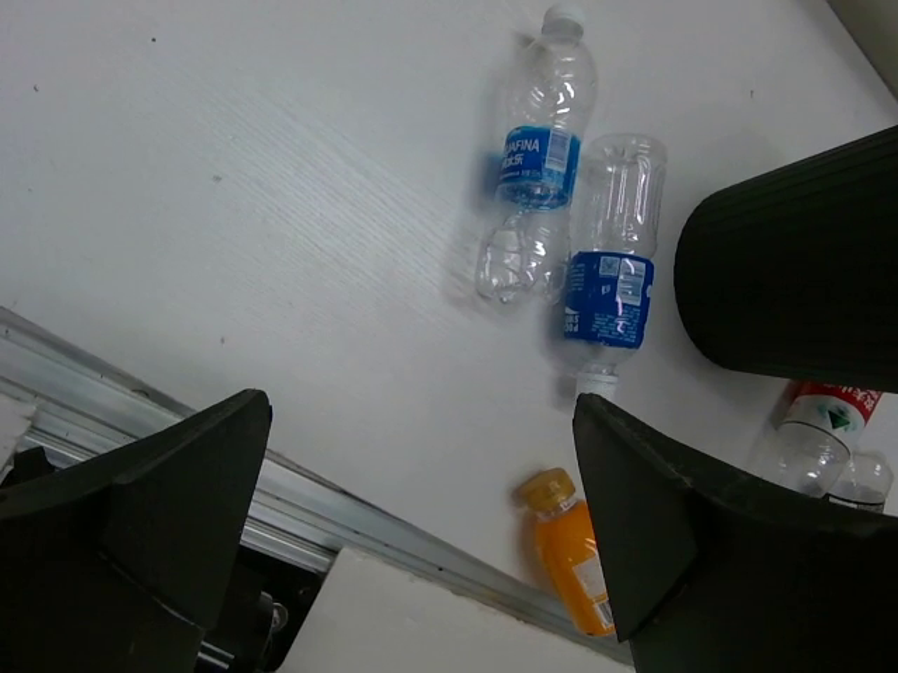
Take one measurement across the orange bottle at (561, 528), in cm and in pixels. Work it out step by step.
Real size ≈ 12.1 cm
Endpoints: (543, 471), (595, 634)
Apparent size = √((595 - 543)² + (634 - 471)²) = 171 px
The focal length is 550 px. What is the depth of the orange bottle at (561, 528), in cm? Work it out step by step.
Depth = focal length · real size / apparent size = 550 · 12.1 / 171 = 38.9 cm
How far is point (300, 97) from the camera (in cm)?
37.0
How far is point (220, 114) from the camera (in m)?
0.350
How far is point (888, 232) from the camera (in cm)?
34.0
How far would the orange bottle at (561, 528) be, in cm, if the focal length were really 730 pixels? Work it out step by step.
Depth = focal length · real size / apparent size = 730 · 12.1 / 171 = 51.7 cm
